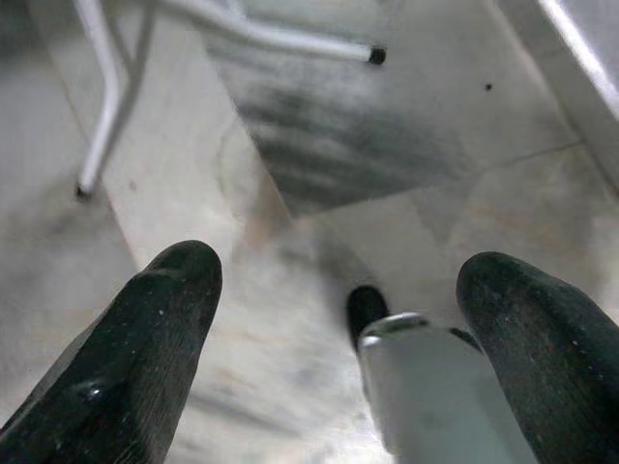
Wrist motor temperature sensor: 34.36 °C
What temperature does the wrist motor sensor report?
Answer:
34.36 °C
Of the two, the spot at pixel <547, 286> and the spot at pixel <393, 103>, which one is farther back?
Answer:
The spot at pixel <393, 103>.
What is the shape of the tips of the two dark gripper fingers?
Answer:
The tips of the gripper fingers are rounded.
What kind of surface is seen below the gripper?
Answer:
It is a hard, smooth floor with marble-like slabs in pale and grey tones.
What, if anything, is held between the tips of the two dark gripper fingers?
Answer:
Nothing is held between the tips of the gripper fingers.
